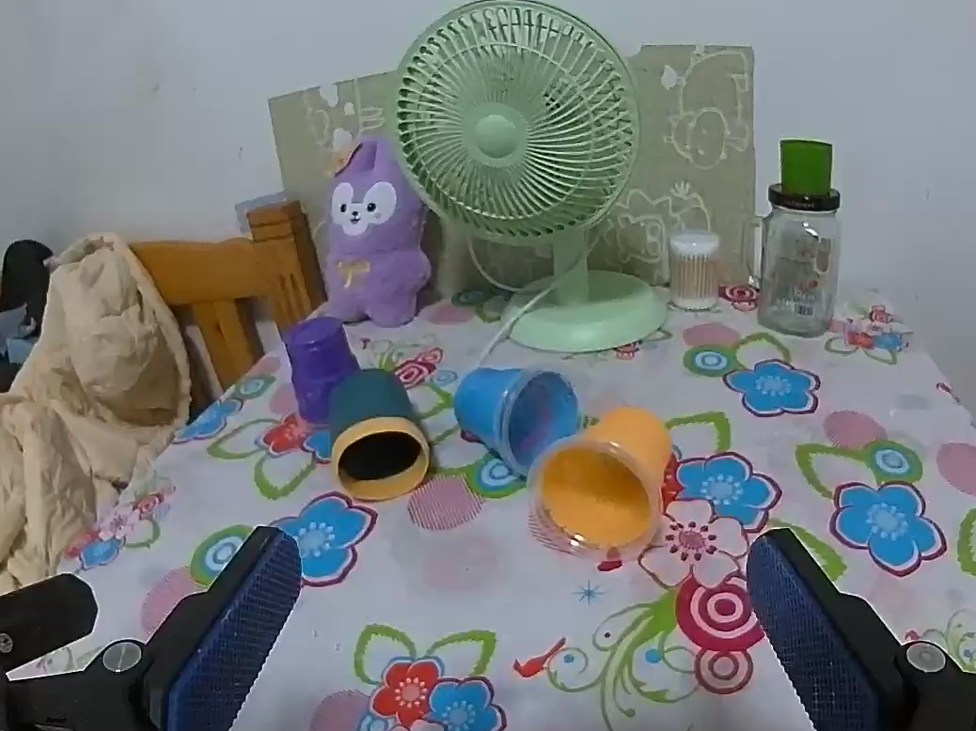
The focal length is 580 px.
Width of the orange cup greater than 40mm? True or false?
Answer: True
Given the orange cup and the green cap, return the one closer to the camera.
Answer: Should be the orange cup.
